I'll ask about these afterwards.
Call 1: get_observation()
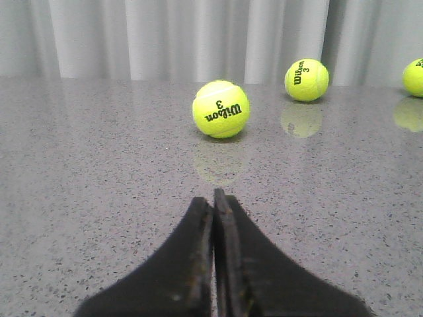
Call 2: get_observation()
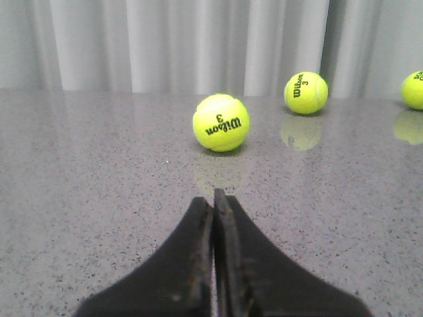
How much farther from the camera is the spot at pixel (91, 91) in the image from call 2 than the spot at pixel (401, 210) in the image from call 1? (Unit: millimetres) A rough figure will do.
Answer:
423 mm
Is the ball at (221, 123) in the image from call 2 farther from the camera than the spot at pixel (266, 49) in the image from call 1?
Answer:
No
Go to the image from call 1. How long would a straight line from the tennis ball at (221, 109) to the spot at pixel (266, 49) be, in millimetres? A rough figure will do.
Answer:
325 mm
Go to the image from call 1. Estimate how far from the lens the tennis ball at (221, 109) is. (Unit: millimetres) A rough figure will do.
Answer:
360 mm
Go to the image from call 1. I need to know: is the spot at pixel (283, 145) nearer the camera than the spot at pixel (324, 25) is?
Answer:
Yes
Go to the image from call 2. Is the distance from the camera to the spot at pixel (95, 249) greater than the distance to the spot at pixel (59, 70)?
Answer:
No
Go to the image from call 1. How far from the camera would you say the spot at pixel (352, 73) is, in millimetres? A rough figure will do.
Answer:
647 mm
